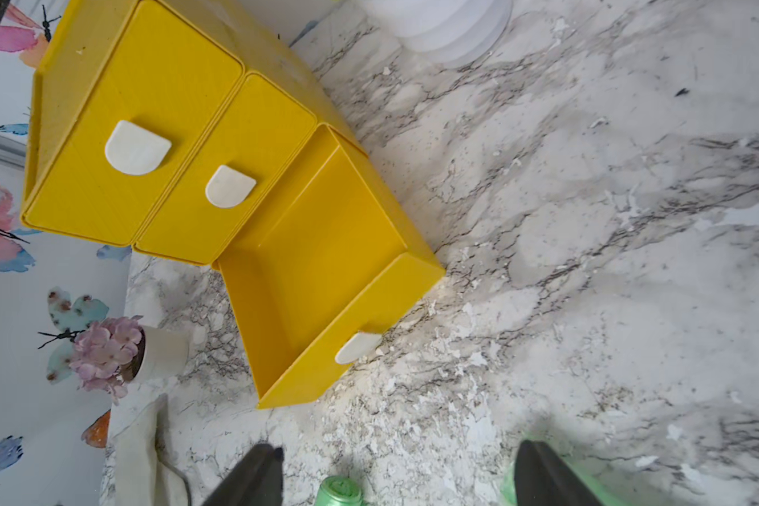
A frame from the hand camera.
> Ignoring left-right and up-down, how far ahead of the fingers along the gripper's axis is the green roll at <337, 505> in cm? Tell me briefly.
Approximately 12.2 cm.
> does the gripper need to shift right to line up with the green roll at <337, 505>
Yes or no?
no
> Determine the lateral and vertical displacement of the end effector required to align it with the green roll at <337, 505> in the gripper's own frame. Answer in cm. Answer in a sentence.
It's 4.1 cm to the left and 21.2 cm down.
